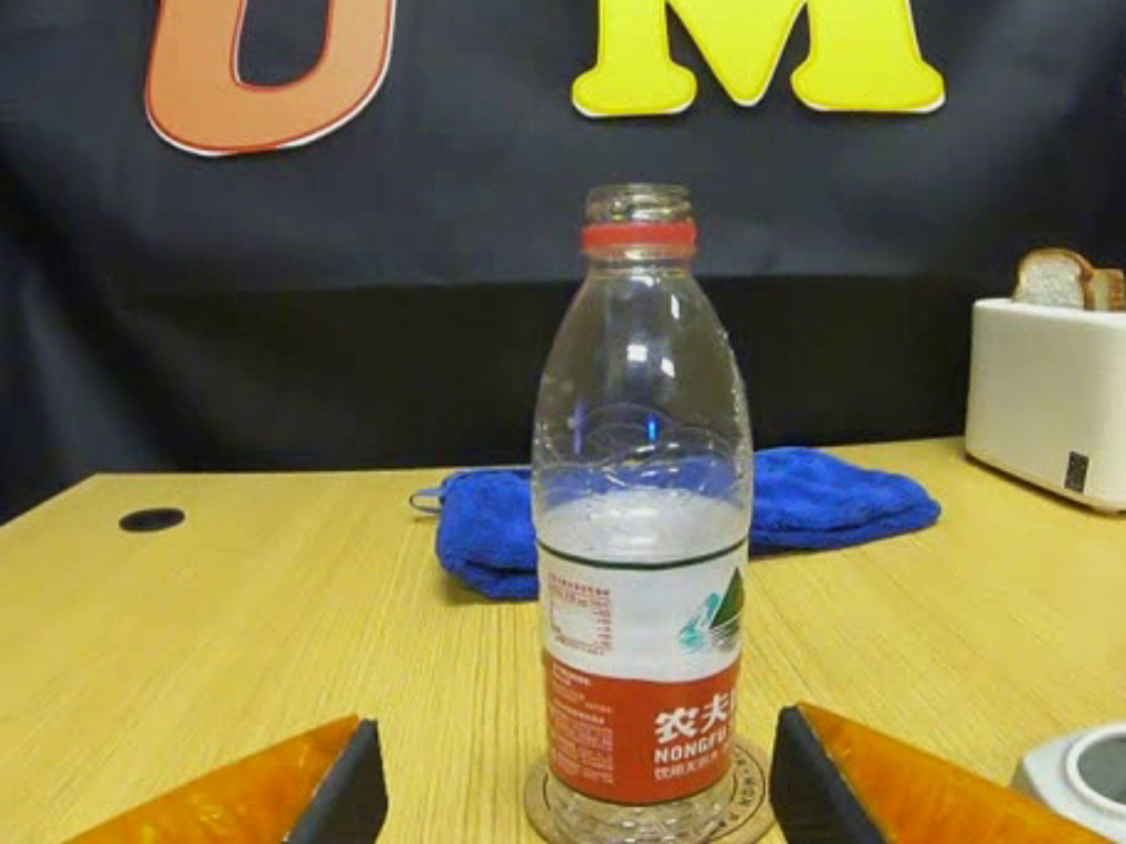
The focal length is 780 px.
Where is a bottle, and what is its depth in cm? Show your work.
Pixel: (643, 467)
Endpoints: (534, 523), (749, 523)
Apparent size = 749 - 534 = 215 px
True size ≈ 5.8 cm
Depth = focal length × true size / apparent size = 780 × 5.8 / 215 = 21.0 cm
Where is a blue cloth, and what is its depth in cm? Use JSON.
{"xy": [828, 504], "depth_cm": 50.1}
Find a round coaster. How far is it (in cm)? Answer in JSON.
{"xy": [742, 830], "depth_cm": 21.9}
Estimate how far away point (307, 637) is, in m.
0.372
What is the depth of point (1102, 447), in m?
0.490
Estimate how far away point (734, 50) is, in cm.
64.3
